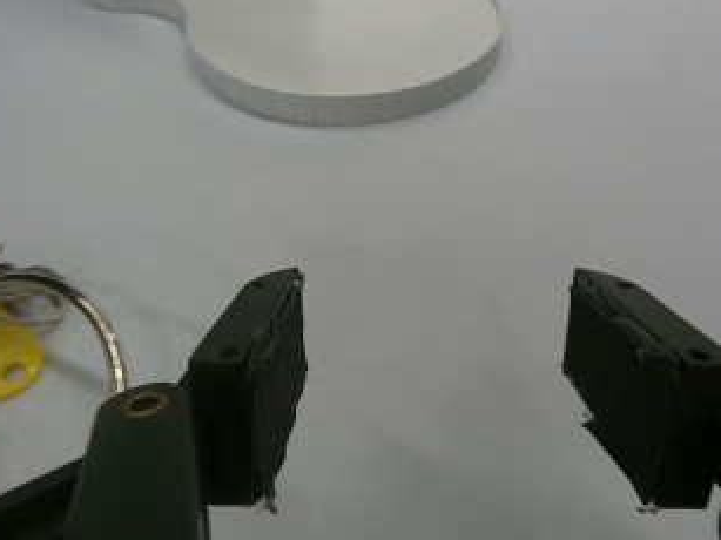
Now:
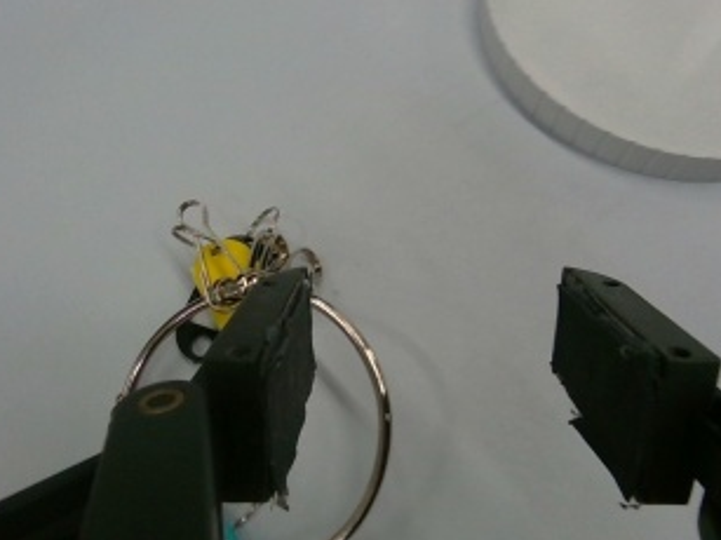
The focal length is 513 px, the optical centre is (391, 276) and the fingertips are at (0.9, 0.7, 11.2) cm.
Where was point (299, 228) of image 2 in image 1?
[29, 253]
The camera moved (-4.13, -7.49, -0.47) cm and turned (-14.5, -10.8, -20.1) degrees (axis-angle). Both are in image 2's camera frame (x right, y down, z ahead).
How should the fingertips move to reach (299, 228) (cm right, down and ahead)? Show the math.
Match in image 1: (29, 253)
Lens distortion: small
With the camera's turn undone = (29, 253) rotated by (14.5, 10.8, 20.1) degrees = (187, 25)
Shift in y = 25 - 228 = -203 px
Pixels from centre = 25 - 276 = -251 px
Depth = (focal length × move down - pixels from centre × move ahead) / shift = (513 × (-7.49) - (-251) × (-0.47)) / (-203) = (-3842.37 - 117.97) / (-203) = -3960.34 / (-203) = 19.5 cm
Right of the camera = (x - centre x) × depth / focal length = (299 - 391) × 19.5 / 513 = -3.5 cm
Down from the camera = (y - centre y) × depth / focal length = (228 - 276) × 19.5 / 513 = -1.8 cm
From the fingertips = (right, down, depth) - fingertips = (-3.5, -1.8, 19.5) - (0.9, 0.7, 11.2) = (-4.4, -2.5, 8.3) cm
Between the fingers? no
